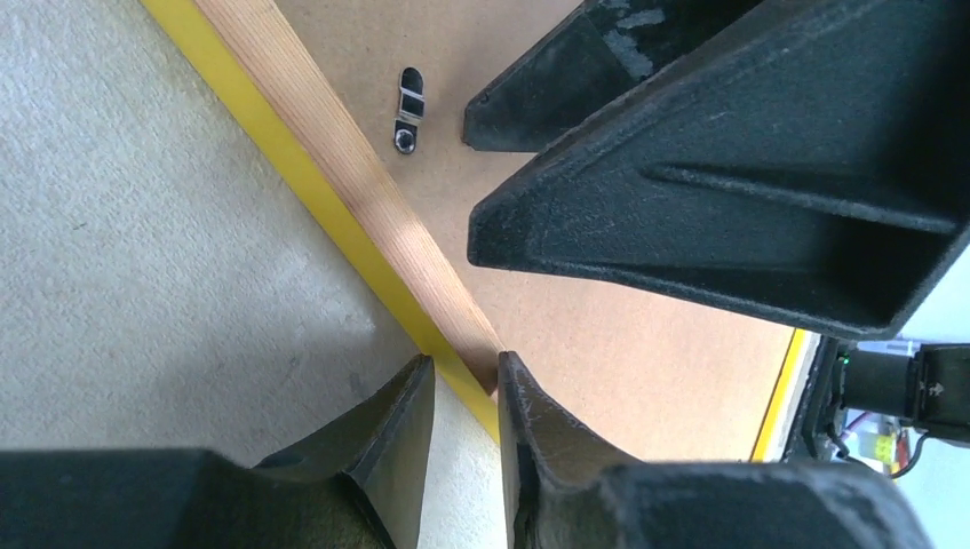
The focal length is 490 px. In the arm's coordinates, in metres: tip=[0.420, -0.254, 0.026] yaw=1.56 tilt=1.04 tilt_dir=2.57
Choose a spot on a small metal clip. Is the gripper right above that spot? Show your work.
Small metal clip: at (412, 80)
Spot straight below the gripper: (466, 362)
Gap right in the image ≈ -0.017 m
Gap up in the image ≈ 0.082 m
Image right, in the arm's axes = (cos(yaw), sin(yaw)) = (cos(1.56), sin(1.56)) = (0.011, 1.000)
Image up, in the arm's axes = (-sin(yaw), cos(yaw)) = (-1.000, 0.011)
Move = gap right · image right + gap up · image up = -0.017 · (0.011, 1.000) + 0.082 · (-1.000, 0.011) = (-0.082, -0.016) m
Target = tip + move = (0.420, -0.254) + (-0.082, -0.016) = (0.338, -0.270) m
Distance to move = √((-0.082)² + (-0.016)²) = 0.084 m
Lined up (within 0.02 m)? 0.084 ≥ 0.02, so no
